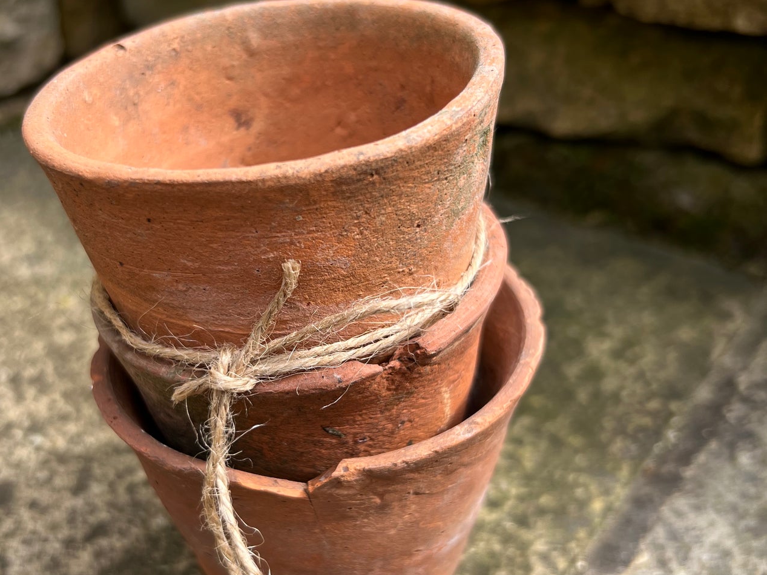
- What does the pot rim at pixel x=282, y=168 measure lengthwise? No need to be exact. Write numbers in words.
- ninety-four millimetres
